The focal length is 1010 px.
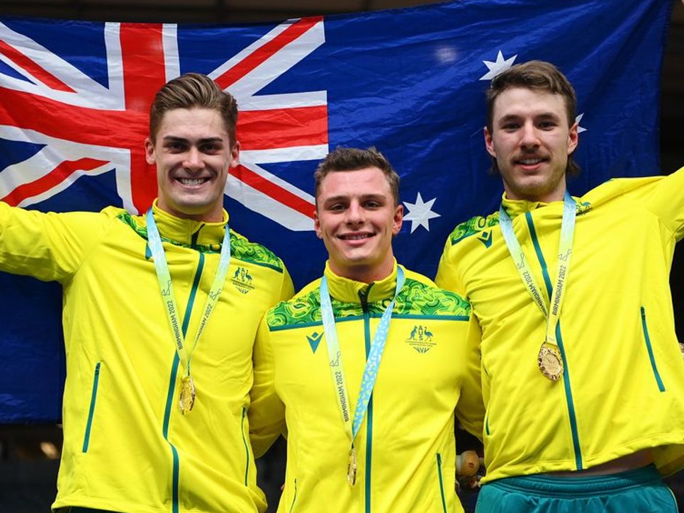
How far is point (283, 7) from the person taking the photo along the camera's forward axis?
11.7 meters

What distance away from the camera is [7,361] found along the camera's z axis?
3911 mm

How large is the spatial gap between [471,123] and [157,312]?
5.30 ft

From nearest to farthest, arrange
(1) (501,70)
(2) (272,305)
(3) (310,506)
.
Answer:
(3) (310,506) < (2) (272,305) < (1) (501,70)

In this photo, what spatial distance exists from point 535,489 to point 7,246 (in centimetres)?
190

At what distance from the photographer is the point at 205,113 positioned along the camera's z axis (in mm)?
3452

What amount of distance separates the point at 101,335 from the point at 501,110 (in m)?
1.53

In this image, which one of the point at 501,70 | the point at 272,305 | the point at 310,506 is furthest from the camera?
the point at 501,70

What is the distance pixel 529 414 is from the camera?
3.09m

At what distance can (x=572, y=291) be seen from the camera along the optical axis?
10.5 ft

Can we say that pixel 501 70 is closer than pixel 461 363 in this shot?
No

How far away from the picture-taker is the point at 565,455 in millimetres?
3045

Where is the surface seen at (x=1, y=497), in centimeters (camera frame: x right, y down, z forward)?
(-553, 392, 1645)

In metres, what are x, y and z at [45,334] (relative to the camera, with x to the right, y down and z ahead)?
(-1.15, 0.30, 3.93)

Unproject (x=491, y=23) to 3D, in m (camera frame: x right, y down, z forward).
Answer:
(0.63, -0.98, 4.25)

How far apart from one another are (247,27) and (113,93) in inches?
24.8

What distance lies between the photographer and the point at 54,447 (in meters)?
22.8

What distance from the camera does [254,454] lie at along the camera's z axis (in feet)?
11.3

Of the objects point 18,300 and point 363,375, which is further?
point 18,300

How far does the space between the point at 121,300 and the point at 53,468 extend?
48.5ft

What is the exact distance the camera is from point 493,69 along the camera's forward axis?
4184 millimetres

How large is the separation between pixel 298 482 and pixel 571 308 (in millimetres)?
1000

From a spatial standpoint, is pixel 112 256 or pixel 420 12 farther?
pixel 420 12
